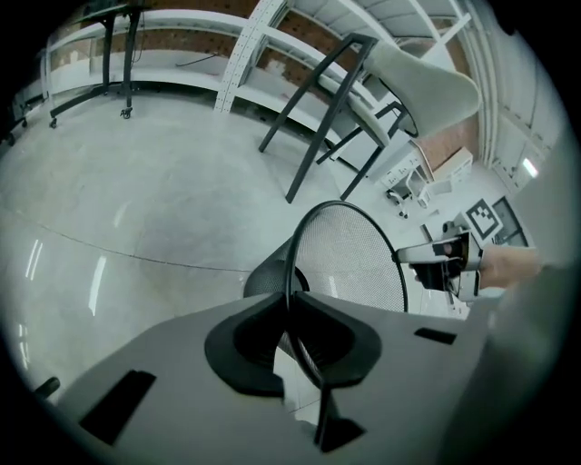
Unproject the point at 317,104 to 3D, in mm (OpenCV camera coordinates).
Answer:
(303, -1293, 1131)

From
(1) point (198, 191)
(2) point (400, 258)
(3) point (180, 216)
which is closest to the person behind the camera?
(2) point (400, 258)

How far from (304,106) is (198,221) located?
1.545 m

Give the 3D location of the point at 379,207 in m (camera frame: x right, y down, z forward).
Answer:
(0.868, -0.196, 1.164)

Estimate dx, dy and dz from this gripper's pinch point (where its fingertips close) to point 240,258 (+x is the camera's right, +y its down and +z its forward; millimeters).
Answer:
(-136, 27, 235)

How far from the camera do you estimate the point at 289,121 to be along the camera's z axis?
3.881ft

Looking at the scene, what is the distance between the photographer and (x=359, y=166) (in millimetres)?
1268

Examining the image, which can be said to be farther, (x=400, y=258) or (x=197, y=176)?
(x=197, y=176)

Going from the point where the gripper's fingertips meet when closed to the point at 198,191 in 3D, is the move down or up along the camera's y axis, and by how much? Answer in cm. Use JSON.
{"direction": "up", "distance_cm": 16.8}

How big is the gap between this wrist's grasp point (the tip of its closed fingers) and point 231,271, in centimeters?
26.2

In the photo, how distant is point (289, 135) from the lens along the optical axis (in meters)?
0.951

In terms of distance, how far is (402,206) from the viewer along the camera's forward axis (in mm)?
1605

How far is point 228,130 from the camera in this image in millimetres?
616

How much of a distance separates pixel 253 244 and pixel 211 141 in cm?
52.4

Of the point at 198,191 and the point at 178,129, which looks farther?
the point at 178,129

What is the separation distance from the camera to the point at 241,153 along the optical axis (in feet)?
1.853

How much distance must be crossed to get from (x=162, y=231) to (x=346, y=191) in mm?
852

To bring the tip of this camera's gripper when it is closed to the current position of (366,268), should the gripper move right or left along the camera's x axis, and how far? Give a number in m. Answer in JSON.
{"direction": "right", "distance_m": 0.118}

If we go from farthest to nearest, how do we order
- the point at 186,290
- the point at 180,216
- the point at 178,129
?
the point at 178,129 > the point at 180,216 > the point at 186,290

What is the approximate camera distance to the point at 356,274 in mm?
199

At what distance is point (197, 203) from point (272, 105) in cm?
82.3

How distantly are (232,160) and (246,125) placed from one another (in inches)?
16.89

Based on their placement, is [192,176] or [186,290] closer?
[186,290]

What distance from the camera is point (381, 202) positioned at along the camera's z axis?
1.299 m

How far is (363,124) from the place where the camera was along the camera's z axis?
0.376 meters

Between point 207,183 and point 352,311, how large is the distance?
49.6 centimetres

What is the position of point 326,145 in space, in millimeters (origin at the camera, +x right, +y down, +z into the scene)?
(402, -872, 1295)
